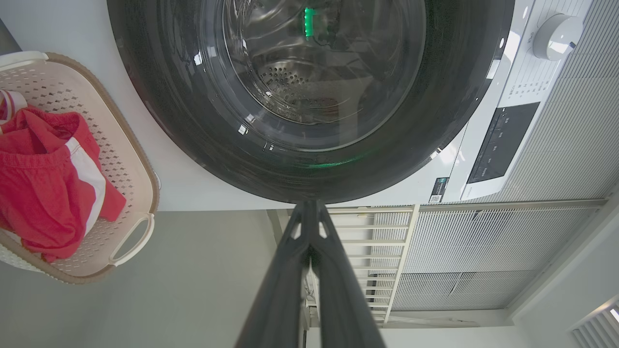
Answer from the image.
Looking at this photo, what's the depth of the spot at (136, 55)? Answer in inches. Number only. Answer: 11.8
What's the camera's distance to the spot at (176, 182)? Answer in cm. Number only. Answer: 45.1
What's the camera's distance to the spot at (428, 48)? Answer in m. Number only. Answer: 0.313
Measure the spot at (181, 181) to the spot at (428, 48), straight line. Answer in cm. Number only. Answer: 46.9
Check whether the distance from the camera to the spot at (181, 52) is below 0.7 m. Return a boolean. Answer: true
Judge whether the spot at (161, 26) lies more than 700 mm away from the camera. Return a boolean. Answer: false
